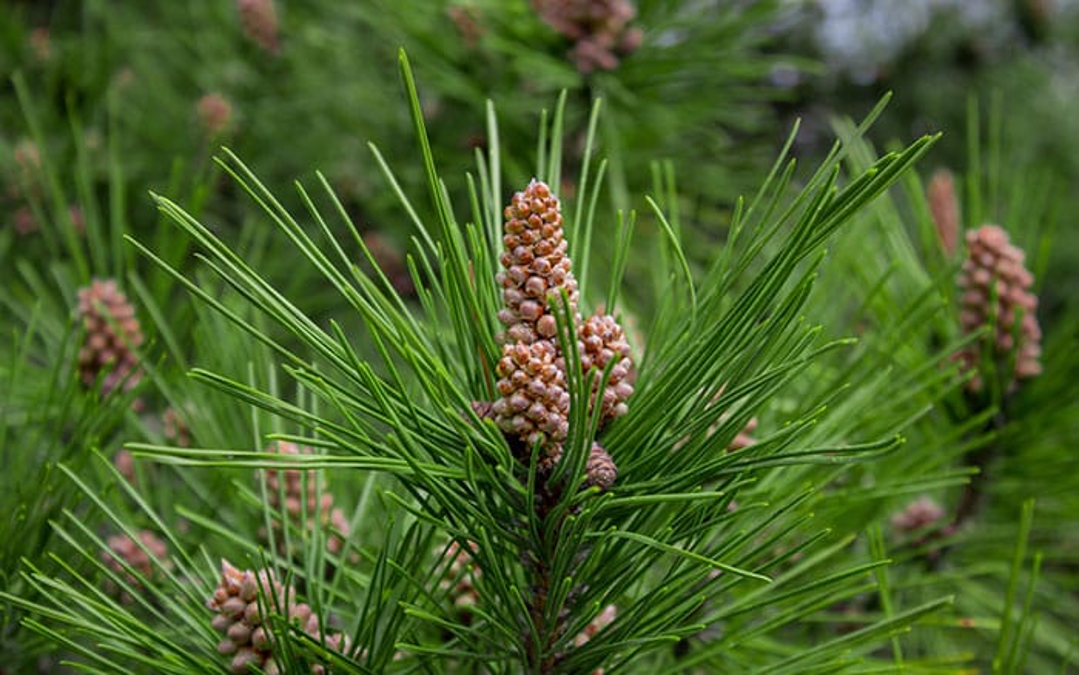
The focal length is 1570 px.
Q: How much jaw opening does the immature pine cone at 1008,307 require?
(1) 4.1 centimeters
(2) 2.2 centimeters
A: 2
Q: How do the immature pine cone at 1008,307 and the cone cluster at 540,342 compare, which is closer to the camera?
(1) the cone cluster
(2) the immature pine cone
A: 1
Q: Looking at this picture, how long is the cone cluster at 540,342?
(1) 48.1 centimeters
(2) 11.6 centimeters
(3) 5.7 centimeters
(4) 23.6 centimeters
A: 3
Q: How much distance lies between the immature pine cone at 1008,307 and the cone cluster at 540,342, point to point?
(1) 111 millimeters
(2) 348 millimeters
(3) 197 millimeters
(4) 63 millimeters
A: 3
